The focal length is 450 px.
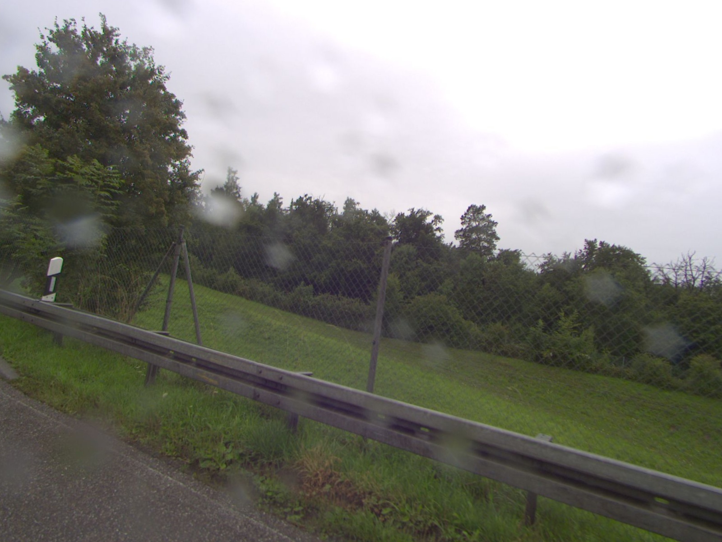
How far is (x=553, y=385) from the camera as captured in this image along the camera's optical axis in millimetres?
35053

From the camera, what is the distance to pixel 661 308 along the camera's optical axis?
5632cm

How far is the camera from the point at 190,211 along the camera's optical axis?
1783cm

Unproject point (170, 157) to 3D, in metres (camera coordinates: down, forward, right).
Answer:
(-3.79, 15.45, -6.64)

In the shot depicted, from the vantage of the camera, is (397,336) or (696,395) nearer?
(696,395)

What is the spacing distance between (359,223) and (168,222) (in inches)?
2246

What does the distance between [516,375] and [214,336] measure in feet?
88.3

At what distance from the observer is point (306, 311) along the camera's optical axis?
5267 cm

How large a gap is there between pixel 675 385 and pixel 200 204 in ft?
117

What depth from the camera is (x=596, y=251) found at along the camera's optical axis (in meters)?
80.4

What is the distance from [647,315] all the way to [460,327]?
25.3 metres

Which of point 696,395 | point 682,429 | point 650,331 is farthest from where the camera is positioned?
point 650,331

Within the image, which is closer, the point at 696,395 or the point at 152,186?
the point at 152,186

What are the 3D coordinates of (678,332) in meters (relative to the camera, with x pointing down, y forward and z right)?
(6.39, 48.71, 34.34)

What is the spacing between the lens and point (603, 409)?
106 feet

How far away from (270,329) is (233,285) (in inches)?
849

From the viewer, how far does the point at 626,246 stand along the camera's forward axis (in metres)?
64.4

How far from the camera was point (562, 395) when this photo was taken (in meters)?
34.0

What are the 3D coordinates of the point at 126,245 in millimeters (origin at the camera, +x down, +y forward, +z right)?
(-954, 17161, -9118)

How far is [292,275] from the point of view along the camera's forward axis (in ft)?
249

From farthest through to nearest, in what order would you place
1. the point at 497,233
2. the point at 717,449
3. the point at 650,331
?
the point at 497,233 > the point at 650,331 > the point at 717,449

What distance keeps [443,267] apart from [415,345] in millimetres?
27765
